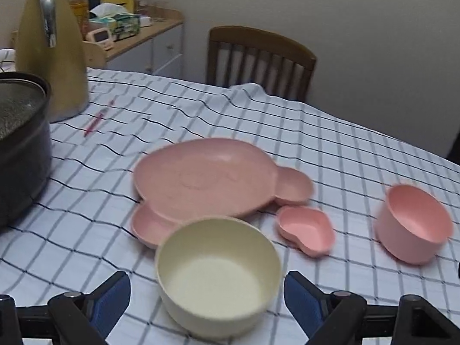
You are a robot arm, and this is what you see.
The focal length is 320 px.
the small pink heart-shaped dish width (mm) = 79
closer to camera (the red pen vs the wooden chair) = red pen
depth of the white checked cloth (mm) = 575
estimated depth of the gold jug (mm) = 426
further back: the large pink plate or the cream bowl = large pink plate
